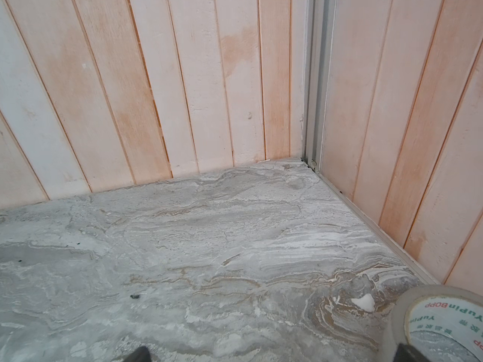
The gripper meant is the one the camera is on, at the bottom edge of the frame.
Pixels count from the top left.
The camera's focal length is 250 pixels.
(1) State the lateral offset of the tape roll near x=450, y=306 with respect to the gripper tips. Give it in cm. No need to be exact.
Solution: 14 to the right
(2) 6 cm forward along the gripper axis — would that still leave it short of the tape roll near x=450, y=306? Write 1 for yes and 0 for no.
Solution: 1
